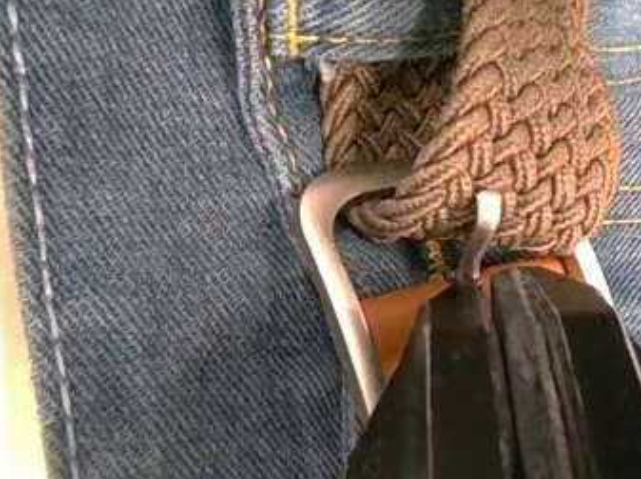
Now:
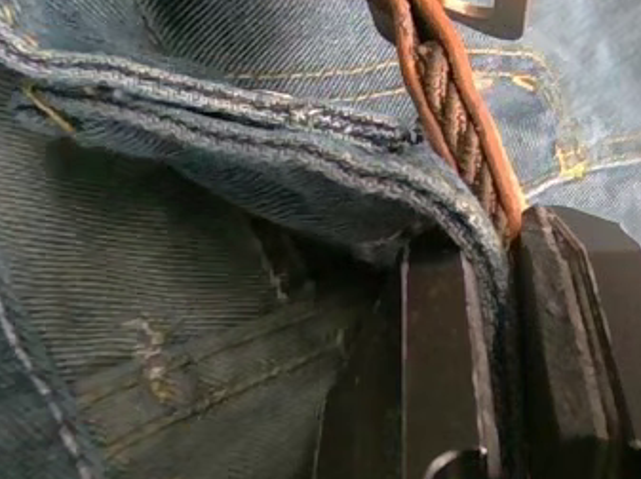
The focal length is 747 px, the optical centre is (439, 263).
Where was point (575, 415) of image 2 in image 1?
on the gripper
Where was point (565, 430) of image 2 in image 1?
on the gripper
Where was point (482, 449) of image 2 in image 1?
on the gripper
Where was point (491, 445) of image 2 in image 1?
on the gripper
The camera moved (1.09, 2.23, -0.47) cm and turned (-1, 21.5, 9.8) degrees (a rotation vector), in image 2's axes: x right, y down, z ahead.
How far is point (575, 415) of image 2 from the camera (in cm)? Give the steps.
Match in image 1: it moves with the camera, so can't triangulate
Estimated depth ≈ 6.2 cm
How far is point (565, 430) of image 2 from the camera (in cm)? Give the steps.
Match in image 1: it moves with the camera, so can't triangulate
Estimated depth ≈ 6.1 cm
